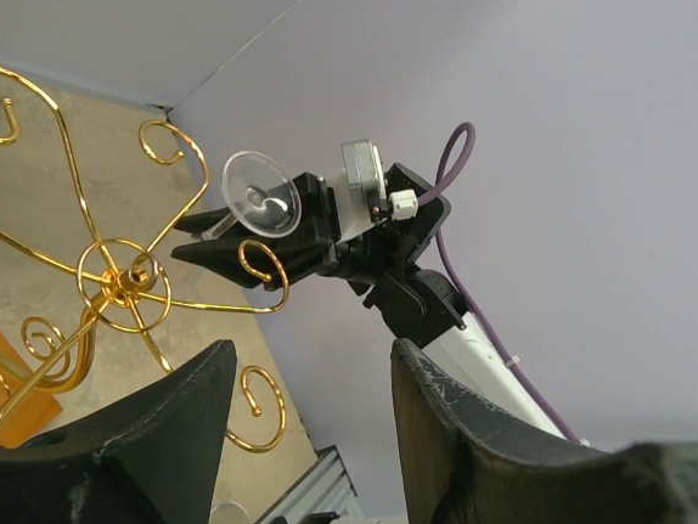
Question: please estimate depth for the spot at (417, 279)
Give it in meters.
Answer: about 0.436 m

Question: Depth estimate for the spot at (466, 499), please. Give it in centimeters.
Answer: about 6.7 cm

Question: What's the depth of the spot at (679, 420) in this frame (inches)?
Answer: about 26.1 in

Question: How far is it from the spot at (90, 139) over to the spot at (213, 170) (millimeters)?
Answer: about 247 mm

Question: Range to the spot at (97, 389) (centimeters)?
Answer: about 54.9 cm

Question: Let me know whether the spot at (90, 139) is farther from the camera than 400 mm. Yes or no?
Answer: yes

